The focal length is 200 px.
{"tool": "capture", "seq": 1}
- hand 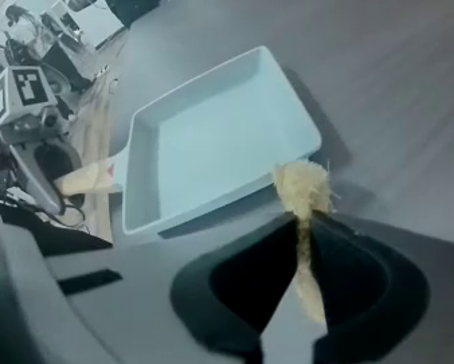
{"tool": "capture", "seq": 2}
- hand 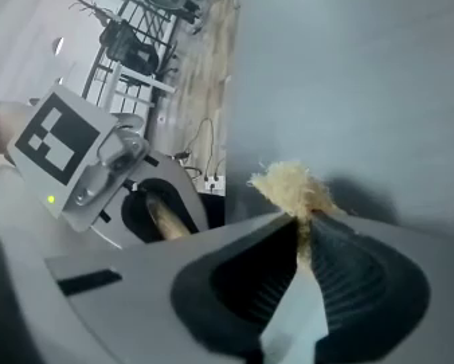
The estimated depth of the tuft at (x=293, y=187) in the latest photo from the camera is ten centimetres.
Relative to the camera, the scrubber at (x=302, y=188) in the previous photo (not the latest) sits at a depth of ten centimetres.
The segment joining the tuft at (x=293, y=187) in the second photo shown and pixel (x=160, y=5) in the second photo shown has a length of three hundred three centimetres.
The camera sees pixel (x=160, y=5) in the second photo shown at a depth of two hundred four centimetres.
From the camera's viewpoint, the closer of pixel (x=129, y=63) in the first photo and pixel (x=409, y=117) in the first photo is pixel (x=409, y=117) in the first photo.
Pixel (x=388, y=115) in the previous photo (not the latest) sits fourteen centimetres from the camera.
